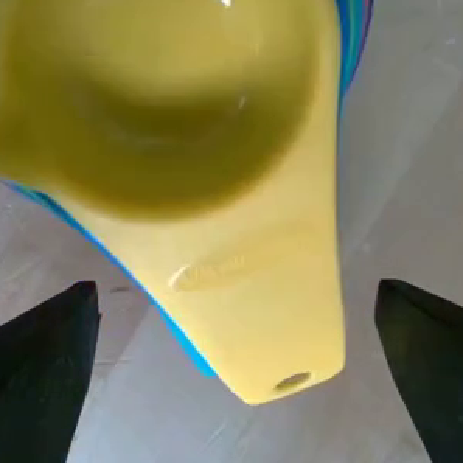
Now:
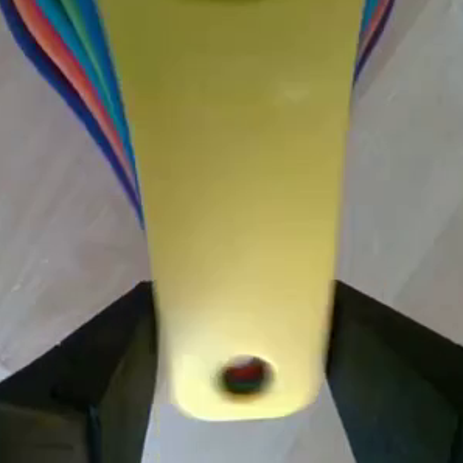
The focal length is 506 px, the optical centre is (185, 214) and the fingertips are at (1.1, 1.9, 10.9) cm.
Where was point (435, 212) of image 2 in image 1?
[414, 126]
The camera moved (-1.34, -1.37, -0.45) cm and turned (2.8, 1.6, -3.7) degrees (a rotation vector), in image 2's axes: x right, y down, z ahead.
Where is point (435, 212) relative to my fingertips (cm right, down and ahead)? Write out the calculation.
Same point in image 1: (414, 126)
Lens distortion: small
With the camera's turn undone = (414, 126) rotated by (-2.8, -1.6, 3.7) degrees = (400, 166)
Shift in y = 166 − 212 = -46 px
Pixels from centre = 166 − 214 = -48 px
Depth = (focal length × move down − pixels from centre × move ahead) ÷ shift = (506 × (-1.37) − (-48) × (-0.45)) ÷ (-46) = (-693.22 − 21.6) ÷ (-46) = -714.82 ÷ (-46) = 15.5 cm
Right of the camera = (x − centre x) × depth ÷ focal length = (435 − 185) × 15.5 ÷ 506 = 7.7 cm
Down from the camera = (y − centre y) × depth ÷ focal length = (212 − 214) × 15.5 ÷ 506 = -0.1 cm
From the fingertips = (right, down, depth) − fingertips = (7.7, -0.1, 15.5) − (1.1, 1.9, 10.9) = (6.6, -2.0, 4.6) cm
Between the fingers? no
